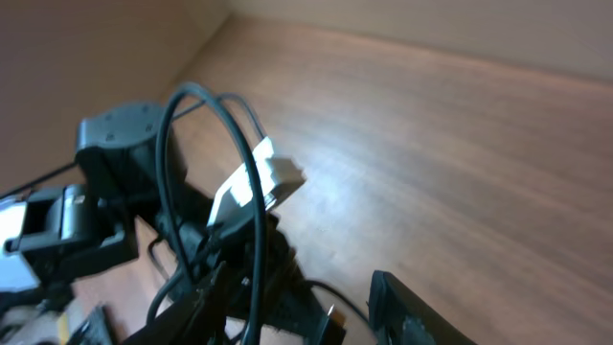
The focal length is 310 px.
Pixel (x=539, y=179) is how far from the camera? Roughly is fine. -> Approx. 366 mm
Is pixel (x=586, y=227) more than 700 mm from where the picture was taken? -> No
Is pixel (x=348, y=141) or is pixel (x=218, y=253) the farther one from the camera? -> Pixel (x=348, y=141)
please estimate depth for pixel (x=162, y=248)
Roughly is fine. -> Approx. 605 mm
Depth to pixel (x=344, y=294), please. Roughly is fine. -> Approx. 410 mm
